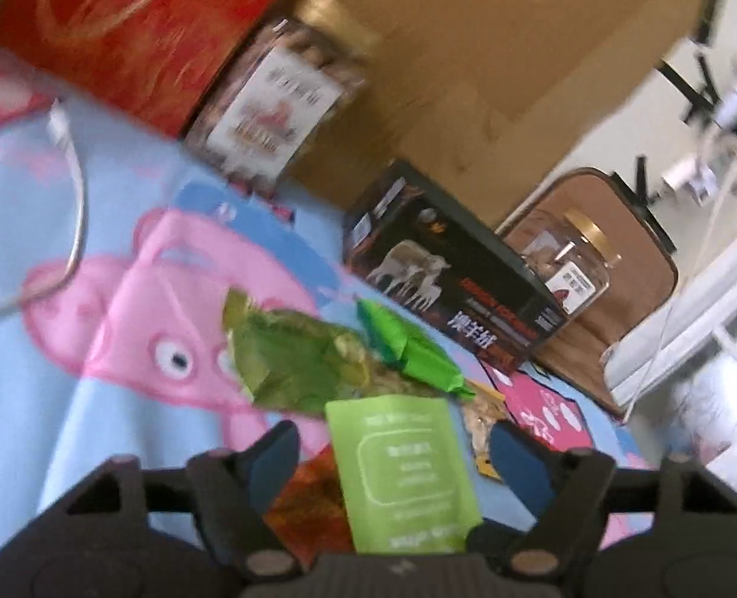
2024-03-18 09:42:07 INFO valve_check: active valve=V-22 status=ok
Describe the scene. Several shiny packets, in greens and orange, lie on a light blue cloth printed with a pink cartoon pig. Behind them are a dark box with animals pictured on it and two clear jars with gold lids. A black gripper reaches in from the bottom edge, and the view is tilted.
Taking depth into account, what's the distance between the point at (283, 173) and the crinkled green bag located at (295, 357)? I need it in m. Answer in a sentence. Taking depth into account, the point at (283, 173) and the crinkled green bag located at (295, 357) are 0.182 meters apart.
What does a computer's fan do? It helps keep the parts cool.
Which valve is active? V-22
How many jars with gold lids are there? There are two jars with gold lids.
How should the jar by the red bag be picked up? Grip it firmly around its body rather than by the lid, and keep it upright.
